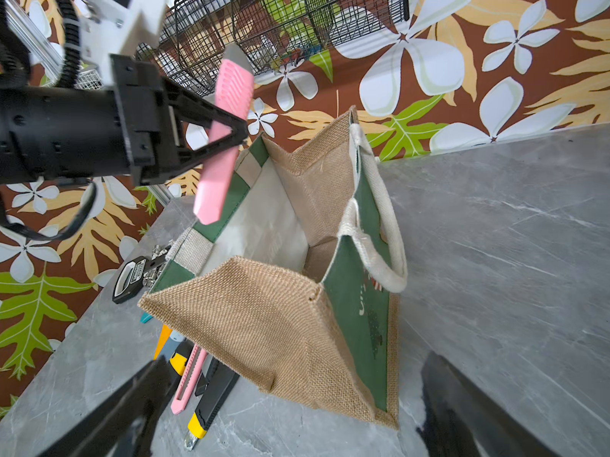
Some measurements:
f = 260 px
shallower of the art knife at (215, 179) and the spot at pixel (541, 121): art knife at (215, 179)
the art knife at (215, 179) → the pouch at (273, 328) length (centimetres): 13.3
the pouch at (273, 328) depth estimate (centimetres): 22.3
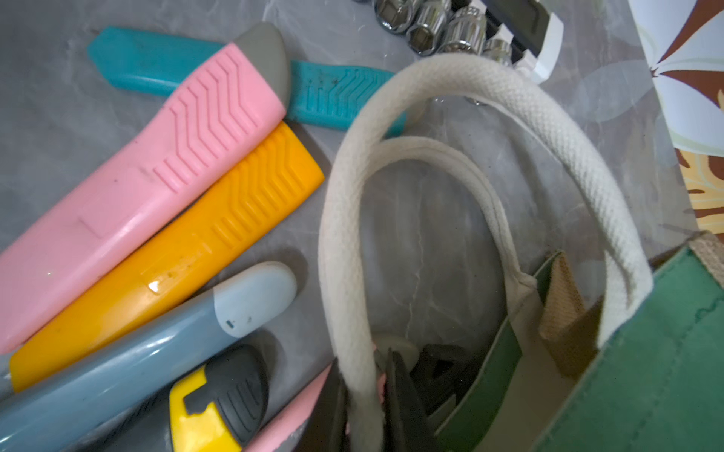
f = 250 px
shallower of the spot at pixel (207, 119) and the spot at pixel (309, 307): spot at pixel (207, 119)
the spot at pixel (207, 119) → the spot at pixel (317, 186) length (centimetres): 5.2
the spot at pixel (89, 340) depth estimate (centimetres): 9.7
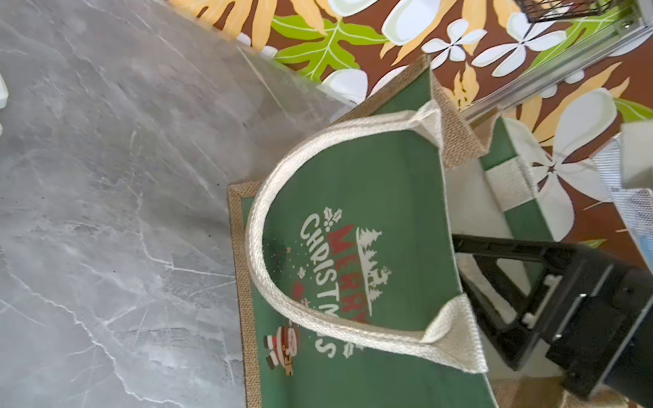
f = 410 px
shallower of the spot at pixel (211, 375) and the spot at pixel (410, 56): spot at pixel (211, 375)
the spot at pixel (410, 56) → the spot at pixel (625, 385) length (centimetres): 58.5
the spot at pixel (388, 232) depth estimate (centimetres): 30.3
